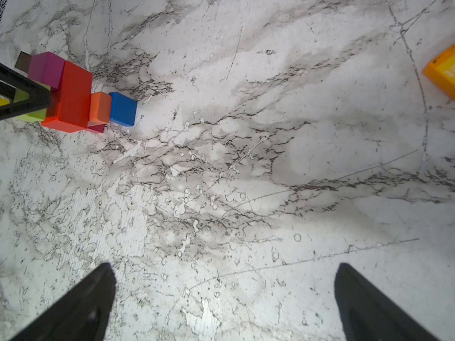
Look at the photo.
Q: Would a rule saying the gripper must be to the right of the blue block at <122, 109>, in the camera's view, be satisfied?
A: yes
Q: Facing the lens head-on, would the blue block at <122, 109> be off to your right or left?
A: right
